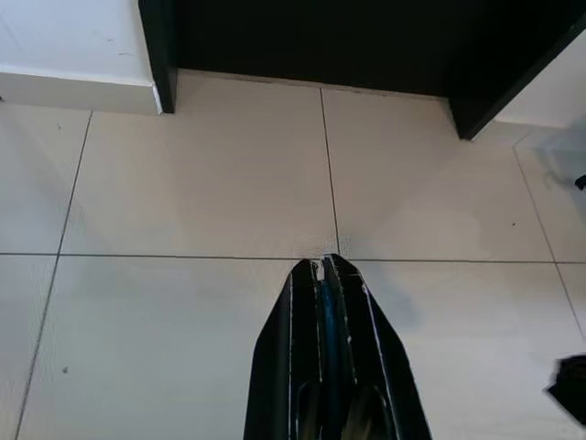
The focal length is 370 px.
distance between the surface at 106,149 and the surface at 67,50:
21 cm
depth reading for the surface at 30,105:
86 cm
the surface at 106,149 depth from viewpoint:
85 cm
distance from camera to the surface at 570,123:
102 cm
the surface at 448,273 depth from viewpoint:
87 cm
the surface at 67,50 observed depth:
74 cm
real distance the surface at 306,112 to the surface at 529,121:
61 cm
